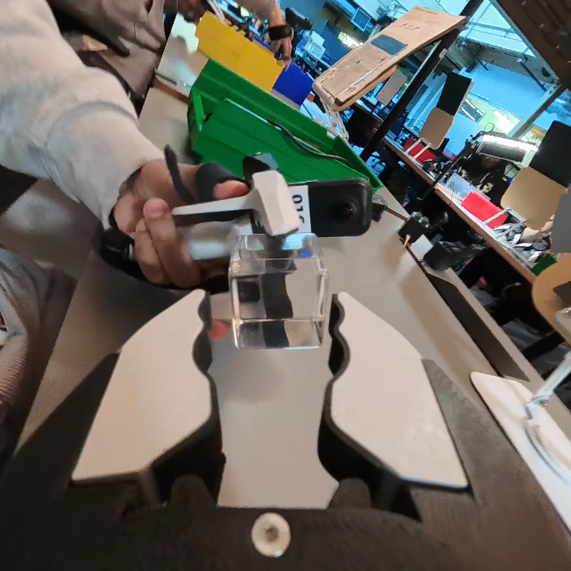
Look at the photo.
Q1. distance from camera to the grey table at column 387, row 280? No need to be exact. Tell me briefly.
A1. 55cm from the camera.

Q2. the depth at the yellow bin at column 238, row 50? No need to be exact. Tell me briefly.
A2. Approximately 111cm.

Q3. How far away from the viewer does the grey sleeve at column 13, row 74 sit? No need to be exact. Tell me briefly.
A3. Roughly 24cm from the viewpoint.

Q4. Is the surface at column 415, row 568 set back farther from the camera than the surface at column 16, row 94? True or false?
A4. false

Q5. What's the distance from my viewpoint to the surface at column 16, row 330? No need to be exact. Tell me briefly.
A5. 24cm.

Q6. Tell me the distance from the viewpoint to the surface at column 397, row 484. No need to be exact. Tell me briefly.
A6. The surface at column 397, row 484 sits about 6cm away.

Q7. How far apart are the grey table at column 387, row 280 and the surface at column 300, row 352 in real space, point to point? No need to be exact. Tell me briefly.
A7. Roughly 30cm in a straight line.

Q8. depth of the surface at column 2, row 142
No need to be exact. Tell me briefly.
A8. The camera is 25cm from the surface at column 2, row 142.

